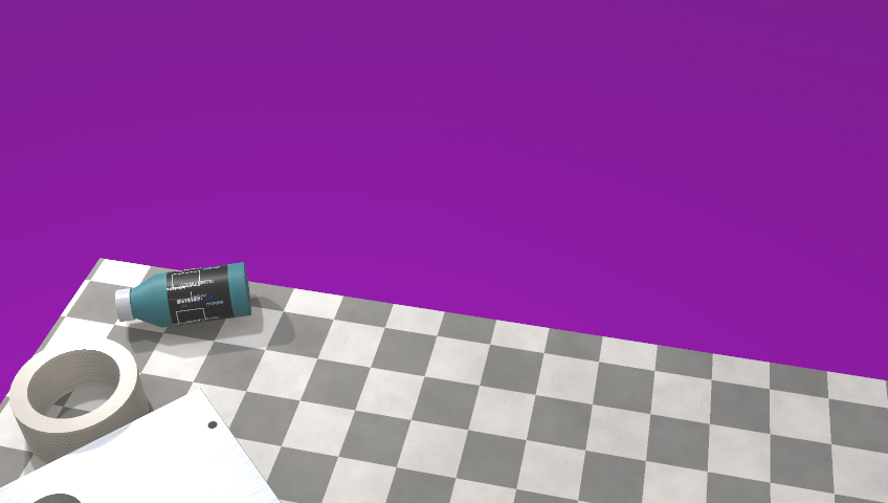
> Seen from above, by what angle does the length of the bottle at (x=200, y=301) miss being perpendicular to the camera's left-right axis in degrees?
80 degrees
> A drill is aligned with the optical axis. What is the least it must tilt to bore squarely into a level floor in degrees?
47 degrees
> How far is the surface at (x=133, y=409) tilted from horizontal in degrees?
90 degrees
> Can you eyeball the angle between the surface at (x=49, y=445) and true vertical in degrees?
0 degrees
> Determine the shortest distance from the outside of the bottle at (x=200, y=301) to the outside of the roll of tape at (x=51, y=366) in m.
0.045 m
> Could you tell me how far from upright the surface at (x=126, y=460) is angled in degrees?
90 degrees
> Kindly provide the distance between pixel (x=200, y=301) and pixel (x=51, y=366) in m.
0.139 m
